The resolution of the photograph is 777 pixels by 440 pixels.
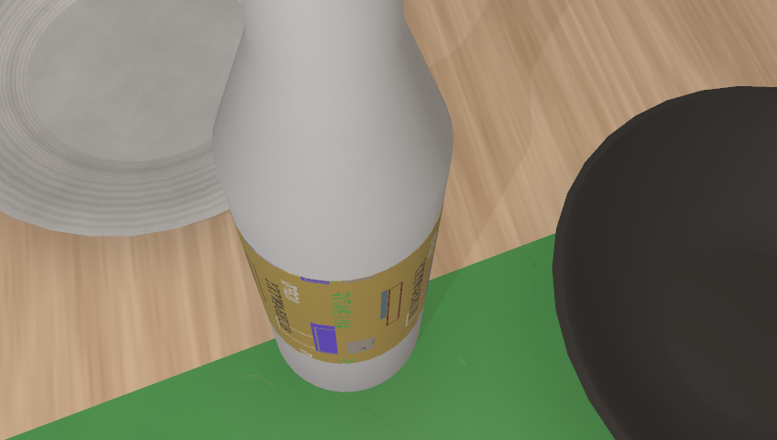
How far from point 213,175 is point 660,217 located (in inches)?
7.64

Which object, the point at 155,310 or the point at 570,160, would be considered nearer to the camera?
the point at 155,310

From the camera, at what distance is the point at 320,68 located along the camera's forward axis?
13.9 centimetres

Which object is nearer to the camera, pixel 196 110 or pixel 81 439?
pixel 81 439

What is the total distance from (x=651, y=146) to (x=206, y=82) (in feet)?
0.671

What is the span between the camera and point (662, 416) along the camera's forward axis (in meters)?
0.285

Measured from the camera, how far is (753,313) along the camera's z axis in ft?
1.020

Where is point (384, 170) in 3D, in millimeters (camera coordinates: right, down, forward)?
(-1, -11, 162)

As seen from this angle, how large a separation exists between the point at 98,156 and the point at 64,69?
2.14 inches

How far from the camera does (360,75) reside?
0.470 ft

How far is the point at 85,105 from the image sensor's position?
13.77 inches

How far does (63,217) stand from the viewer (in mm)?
312

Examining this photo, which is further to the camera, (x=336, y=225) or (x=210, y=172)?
(x=210, y=172)

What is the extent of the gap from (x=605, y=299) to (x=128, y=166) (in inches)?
8.39

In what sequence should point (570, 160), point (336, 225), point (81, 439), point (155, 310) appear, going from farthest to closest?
1. point (570, 160)
2. point (155, 310)
3. point (81, 439)
4. point (336, 225)

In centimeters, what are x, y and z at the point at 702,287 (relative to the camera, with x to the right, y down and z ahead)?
(13.2, 2.8, 31.5)

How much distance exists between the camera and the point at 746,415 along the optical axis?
29.1 centimetres

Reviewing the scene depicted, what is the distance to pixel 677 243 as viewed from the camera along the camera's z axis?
32.4cm

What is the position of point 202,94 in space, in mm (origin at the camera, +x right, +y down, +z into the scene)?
(-88, -59, 354)

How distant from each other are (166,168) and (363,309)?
0.157 metres

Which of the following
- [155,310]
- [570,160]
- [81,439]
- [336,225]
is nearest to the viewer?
[336,225]

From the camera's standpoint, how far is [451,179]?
1.120 feet

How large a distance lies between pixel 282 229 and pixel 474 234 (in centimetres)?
16.9
